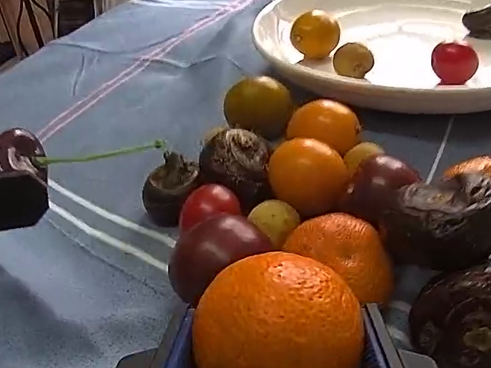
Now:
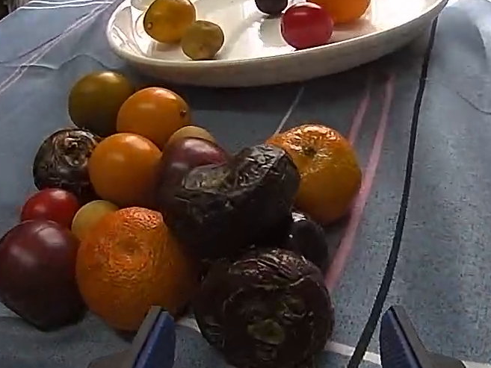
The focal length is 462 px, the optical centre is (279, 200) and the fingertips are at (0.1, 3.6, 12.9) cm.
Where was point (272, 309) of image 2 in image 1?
[490, 318]
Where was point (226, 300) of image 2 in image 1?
[454, 308]
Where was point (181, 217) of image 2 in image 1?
[411, 230]
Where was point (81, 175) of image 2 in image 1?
[257, 175]
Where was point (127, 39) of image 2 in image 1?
[275, 48]
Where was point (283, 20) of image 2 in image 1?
[434, 54]
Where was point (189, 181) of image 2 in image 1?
[416, 196]
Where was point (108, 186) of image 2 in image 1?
[293, 189]
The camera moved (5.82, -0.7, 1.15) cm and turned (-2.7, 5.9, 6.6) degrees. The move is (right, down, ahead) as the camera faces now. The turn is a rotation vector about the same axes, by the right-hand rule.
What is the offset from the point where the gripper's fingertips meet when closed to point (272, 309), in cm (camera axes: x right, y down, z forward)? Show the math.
In image 1: (490, 318)
Lens distortion: too large to triangulate
Depth by eye ≈ 12.7 cm
Right of the camera = (x - centre x) · depth / focal length = (272 - 279) · 12.7 / 462 = -0.2 cm
Down from the camera = (y - centre y) · depth / focal length = (309 - 200) · 12.7 / 462 = 3.0 cm
Offset = (right, down, depth) - fingertips = (-0.2, 3.0, 12.7) - (0.1, 3.6, 12.9) = (-0.3, -0.6, -0.2) cm
Is that point where the fingertips would close? yes
